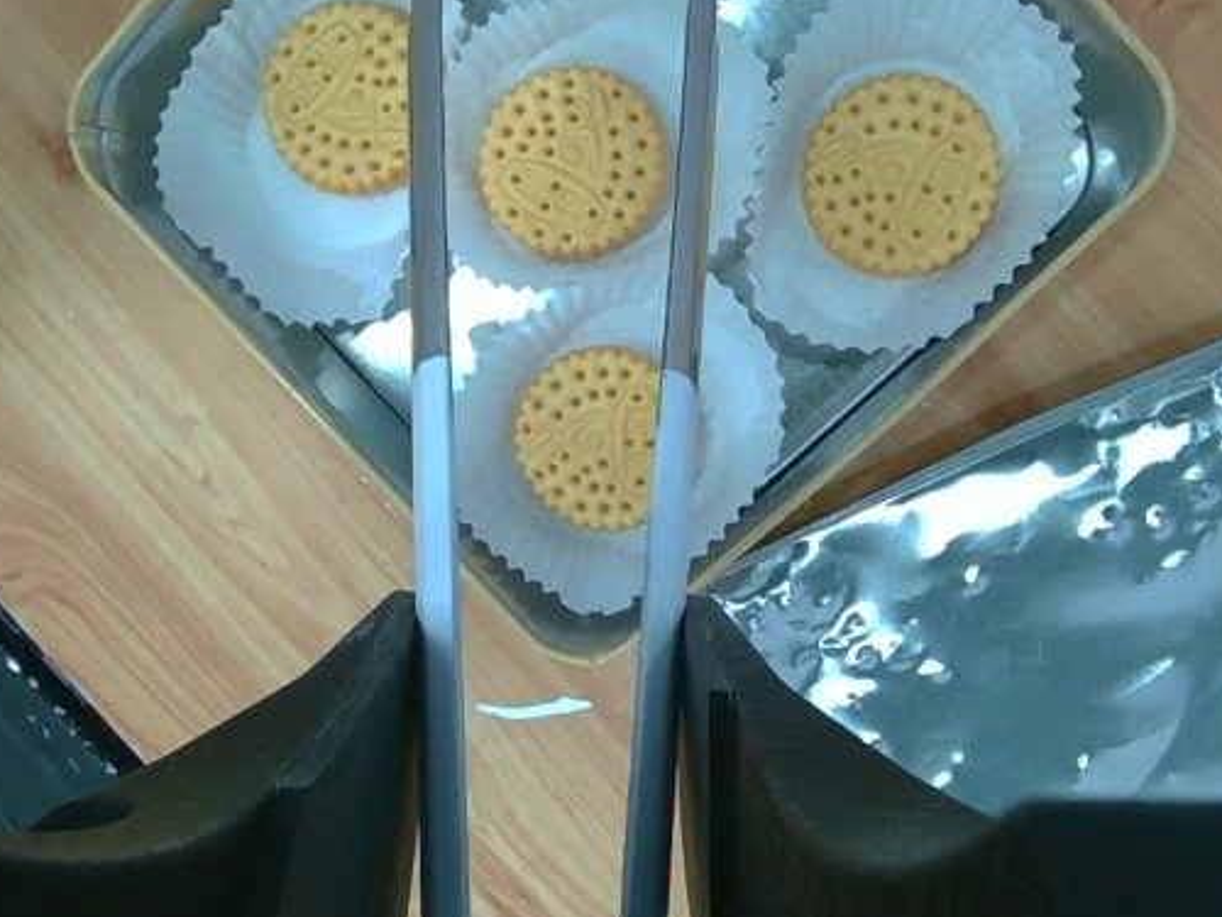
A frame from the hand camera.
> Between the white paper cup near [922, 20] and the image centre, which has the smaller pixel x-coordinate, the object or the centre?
the centre
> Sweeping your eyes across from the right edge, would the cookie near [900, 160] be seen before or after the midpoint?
before
